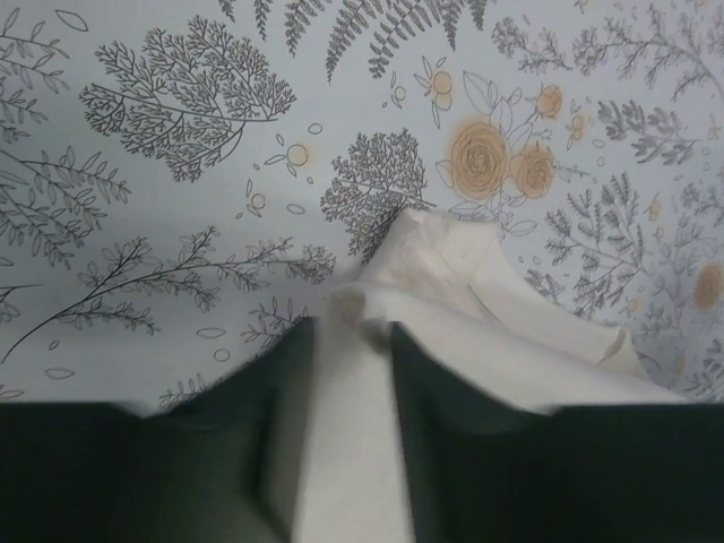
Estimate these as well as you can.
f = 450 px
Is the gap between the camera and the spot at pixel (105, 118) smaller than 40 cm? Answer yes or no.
yes
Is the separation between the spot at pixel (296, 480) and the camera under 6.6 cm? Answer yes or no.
no
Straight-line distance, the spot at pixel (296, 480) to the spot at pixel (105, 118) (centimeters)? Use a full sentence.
The spot at pixel (296, 480) and the spot at pixel (105, 118) are 13.7 cm apart.
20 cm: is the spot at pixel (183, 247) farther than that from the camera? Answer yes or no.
no
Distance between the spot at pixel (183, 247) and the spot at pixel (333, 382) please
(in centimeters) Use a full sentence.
From the spot at pixel (183, 247) to the spot at pixel (333, 382) it is 7.8 cm.
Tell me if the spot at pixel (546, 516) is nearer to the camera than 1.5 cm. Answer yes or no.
no
